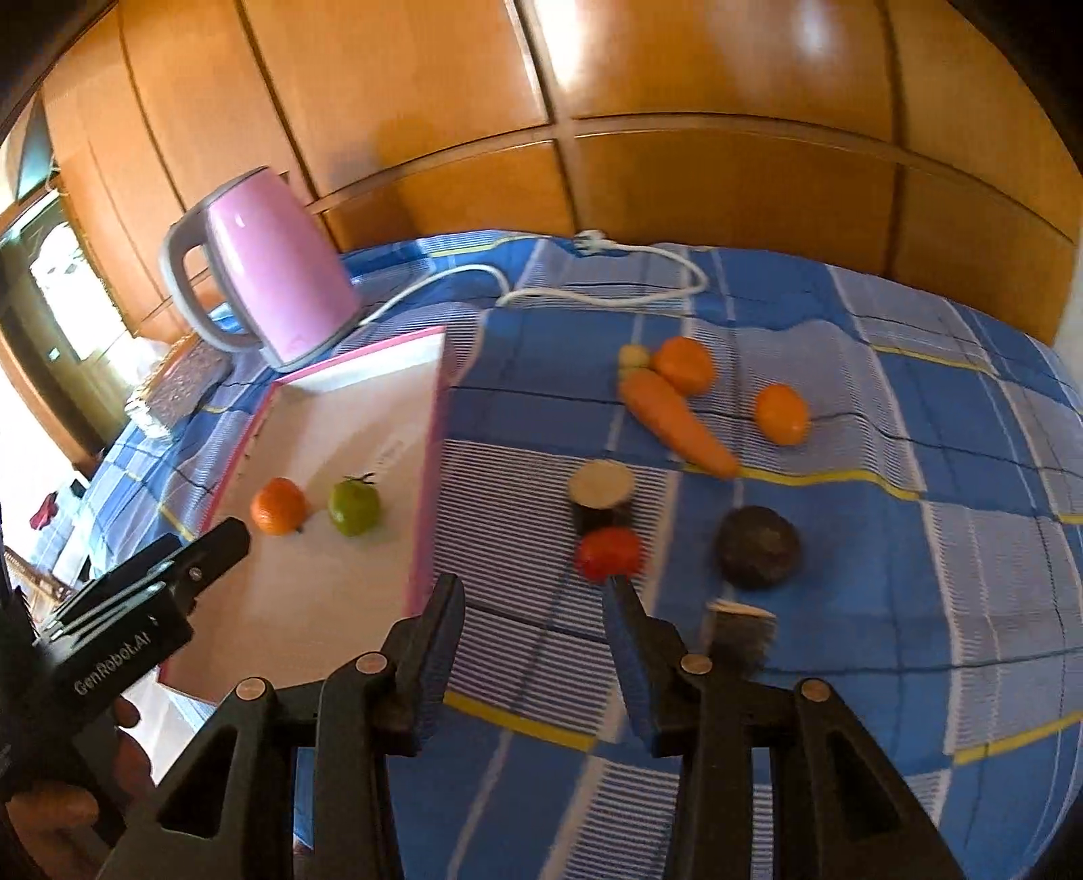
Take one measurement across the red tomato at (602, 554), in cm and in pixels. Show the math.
True span: about 3.0 cm
Endpoints: (576, 561), (640, 546)
Span in the image = sqrt((640 - 576)^2 + (561 - 546)^2) = 66 px
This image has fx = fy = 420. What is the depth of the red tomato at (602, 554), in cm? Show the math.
Depth = focal length * true span / span in the image = 420 * 3.0 / 66 = 19.1 cm
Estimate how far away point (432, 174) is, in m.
0.417
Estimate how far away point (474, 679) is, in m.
0.170
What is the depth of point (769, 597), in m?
0.164
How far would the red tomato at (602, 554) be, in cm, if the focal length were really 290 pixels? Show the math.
Depth = focal length * true span / span in the image = 290 * 3.0 / 66 = 13.2 cm
